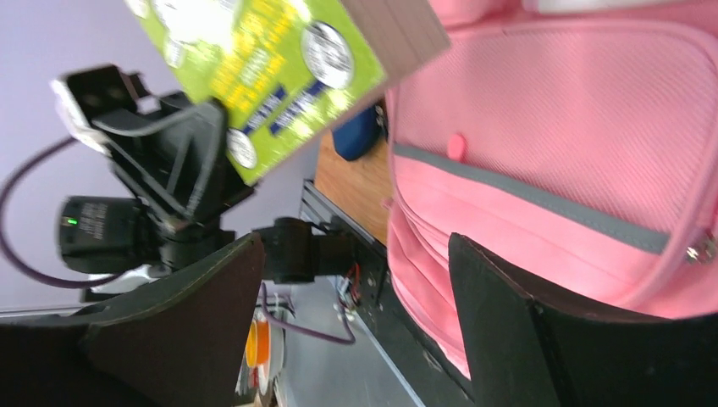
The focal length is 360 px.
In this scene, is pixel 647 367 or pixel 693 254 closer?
pixel 647 367

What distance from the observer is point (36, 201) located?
626mm

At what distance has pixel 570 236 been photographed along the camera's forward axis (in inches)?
7.62

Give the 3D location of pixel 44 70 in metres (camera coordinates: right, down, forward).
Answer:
(-0.504, -0.212, 0.583)

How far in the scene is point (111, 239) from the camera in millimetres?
298

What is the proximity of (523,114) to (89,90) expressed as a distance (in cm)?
30.2

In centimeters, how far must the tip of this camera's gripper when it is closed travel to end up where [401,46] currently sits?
7.9

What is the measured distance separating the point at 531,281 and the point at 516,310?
0.01m

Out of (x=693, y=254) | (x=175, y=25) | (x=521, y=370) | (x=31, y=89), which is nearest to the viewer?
(x=521, y=370)

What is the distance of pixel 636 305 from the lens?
0.17 metres

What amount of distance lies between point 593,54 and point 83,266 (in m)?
0.39

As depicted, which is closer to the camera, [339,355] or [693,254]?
[693,254]

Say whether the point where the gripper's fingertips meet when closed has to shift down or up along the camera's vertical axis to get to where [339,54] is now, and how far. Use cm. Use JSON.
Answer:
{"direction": "up", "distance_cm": 6.9}

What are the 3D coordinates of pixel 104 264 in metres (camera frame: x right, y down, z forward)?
(-0.214, 0.053, 0.307)

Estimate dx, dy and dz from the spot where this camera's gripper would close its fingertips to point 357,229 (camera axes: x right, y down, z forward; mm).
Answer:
(10, 24, 405)

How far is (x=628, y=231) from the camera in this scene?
0.546 ft

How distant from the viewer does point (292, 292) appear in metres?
0.89

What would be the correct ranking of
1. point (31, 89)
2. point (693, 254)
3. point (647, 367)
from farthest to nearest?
point (31, 89)
point (693, 254)
point (647, 367)

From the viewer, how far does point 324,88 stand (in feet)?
0.46

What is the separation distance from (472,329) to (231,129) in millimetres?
156

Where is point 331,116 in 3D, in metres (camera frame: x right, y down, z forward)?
(-0.010, -0.034, 0.145)

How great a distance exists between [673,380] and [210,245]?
1.069ft

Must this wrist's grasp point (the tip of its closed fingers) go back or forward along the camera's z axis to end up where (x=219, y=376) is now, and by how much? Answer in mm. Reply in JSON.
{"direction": "back", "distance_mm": 65}

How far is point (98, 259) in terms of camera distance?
0.30 meters

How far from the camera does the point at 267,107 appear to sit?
167 mm

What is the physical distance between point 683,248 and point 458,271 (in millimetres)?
112

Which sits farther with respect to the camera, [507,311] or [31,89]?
[31,89]
